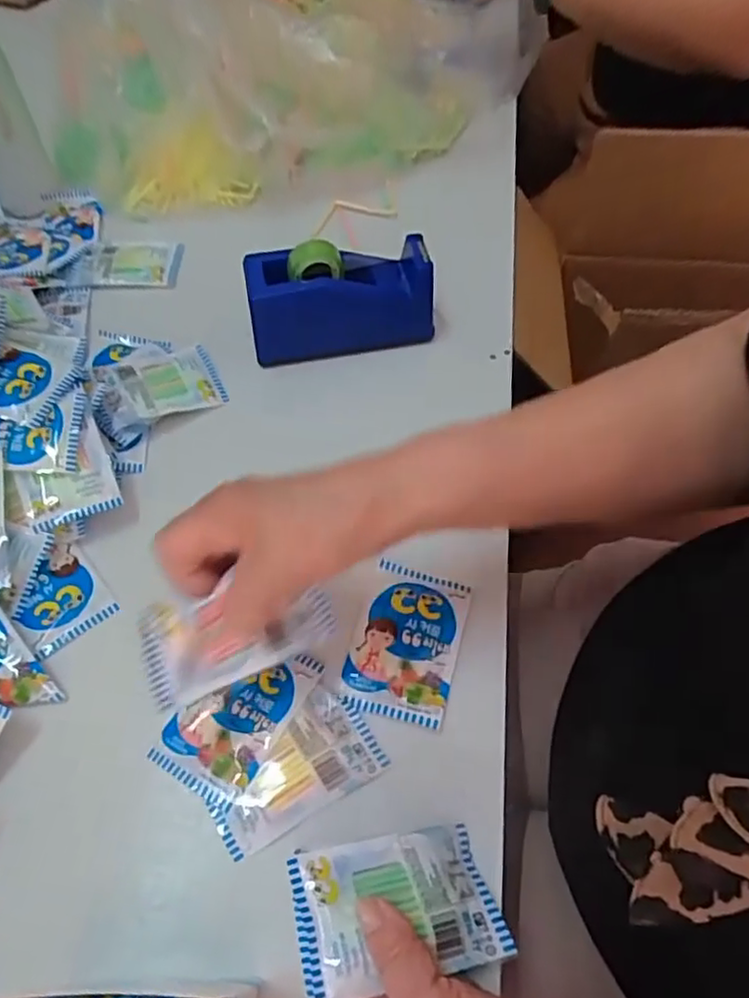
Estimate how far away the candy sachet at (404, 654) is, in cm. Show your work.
Opposite edges: (423, 572), (386, 717)
Actual span ≈ 9.5 cm
Span in pixels = sqrt((423 - 386)^2 + (717 - 572)^2) = 150 px
Focal length ≈ 630 px
Distance = focal length * actual span / span in pixels = 630 * 9.5 / 150 = 39.9 cm
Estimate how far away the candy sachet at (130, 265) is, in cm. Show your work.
Opposite edges: (63, 270), (179, 270)
Actual span ≈ 11.2 cm
Span in pixels = 179 - 63 = 116 px
Distance = focal length * actual span / span in pixels = 630 * 11.2 / 116 = 60.8 cm
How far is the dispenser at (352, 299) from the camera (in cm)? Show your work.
Opposite edges: (249, 312), (434, 285)
Actual span ≈ 15.2 cm
Span in pixels = sqrt((434 - 249)^2 + (312 - 285)^2) = 187 px
Distance = focal length * actual span / span in pixels = 630 * 15.2 / 187 = 51.2 cm
